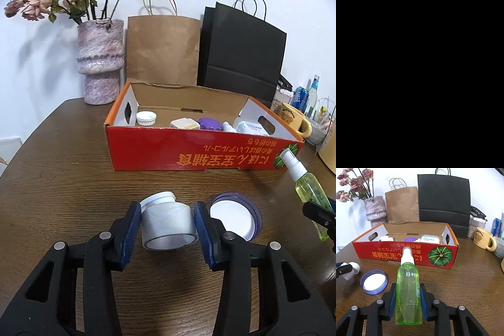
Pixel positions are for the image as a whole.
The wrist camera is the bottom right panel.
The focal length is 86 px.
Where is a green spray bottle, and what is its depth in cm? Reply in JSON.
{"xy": [408, 291], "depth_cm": 9.6}
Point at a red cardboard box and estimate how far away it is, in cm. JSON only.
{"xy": [394, 251], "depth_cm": 22.2}
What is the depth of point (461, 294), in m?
0.148
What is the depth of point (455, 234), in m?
0.369
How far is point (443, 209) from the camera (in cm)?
31.8
